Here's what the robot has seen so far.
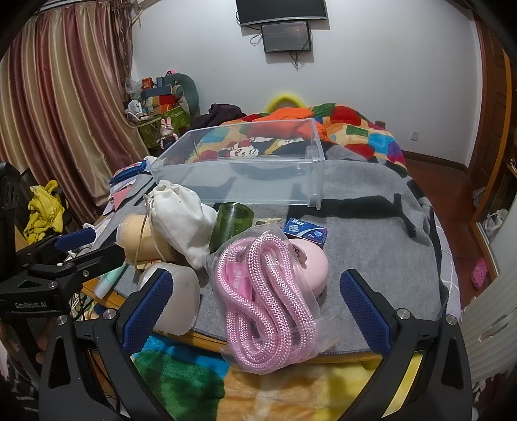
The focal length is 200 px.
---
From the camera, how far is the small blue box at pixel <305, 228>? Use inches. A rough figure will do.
roughly 9 inches

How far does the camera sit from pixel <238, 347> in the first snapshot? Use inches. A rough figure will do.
roughly 5 inches

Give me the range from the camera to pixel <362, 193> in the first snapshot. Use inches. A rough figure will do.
roughly 11 inches

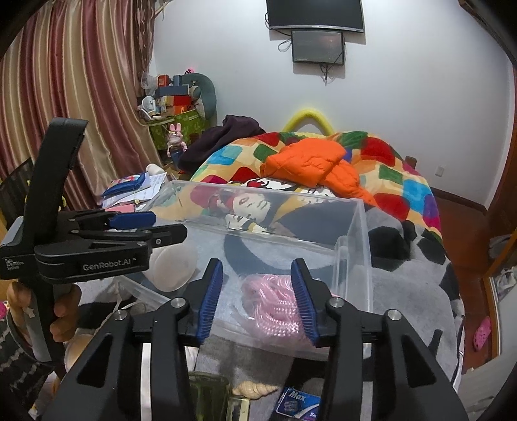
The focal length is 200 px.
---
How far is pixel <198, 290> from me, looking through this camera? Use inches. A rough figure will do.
roughly 3 inches

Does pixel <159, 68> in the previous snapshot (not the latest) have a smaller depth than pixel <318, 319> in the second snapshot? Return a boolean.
false

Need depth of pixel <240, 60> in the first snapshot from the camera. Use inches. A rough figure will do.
roughly 56 inches

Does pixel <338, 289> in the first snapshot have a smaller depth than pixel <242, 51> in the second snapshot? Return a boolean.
true

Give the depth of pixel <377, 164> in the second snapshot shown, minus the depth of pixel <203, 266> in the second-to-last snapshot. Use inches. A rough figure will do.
17 inches

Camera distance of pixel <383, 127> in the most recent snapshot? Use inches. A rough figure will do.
roughly 50 inches

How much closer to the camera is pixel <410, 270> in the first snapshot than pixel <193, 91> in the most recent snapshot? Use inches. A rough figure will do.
52 inches

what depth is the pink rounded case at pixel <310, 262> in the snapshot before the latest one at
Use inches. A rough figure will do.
roughly 6 inches

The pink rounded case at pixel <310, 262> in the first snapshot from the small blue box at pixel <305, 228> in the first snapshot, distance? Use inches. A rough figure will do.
roughly 3 inches

